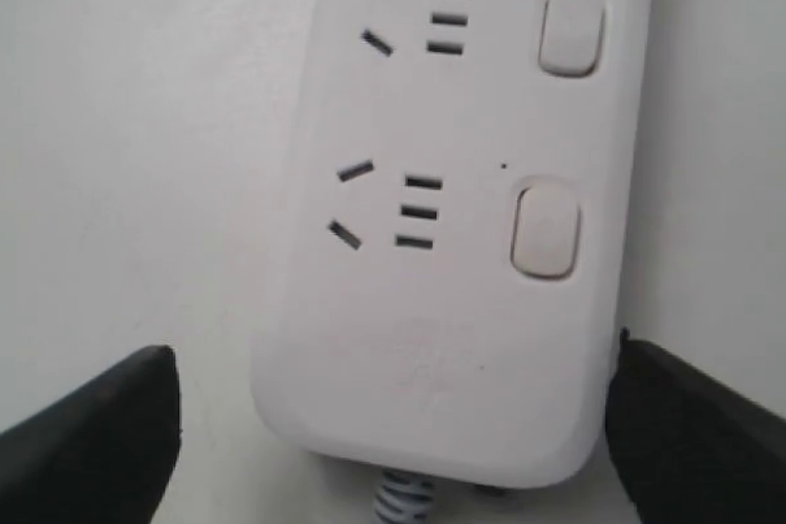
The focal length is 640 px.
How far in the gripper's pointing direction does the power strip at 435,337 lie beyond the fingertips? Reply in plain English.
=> 7 mm from the fingertips.
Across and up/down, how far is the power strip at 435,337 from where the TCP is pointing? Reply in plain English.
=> I'd say 7 mm to the right and 12 mm up.
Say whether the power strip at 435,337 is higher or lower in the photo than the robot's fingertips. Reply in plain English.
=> The power strip at 435,337 is higher in the photo.
